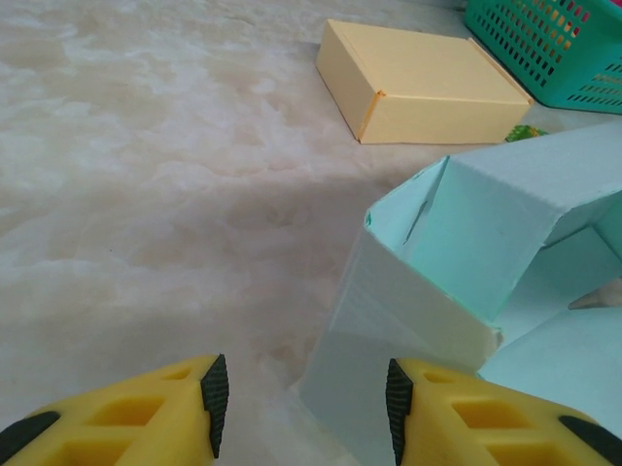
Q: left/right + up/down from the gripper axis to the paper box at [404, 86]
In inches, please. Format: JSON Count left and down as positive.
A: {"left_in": -2.7, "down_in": -1.9}
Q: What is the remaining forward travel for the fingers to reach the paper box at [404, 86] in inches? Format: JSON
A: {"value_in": 8.7}
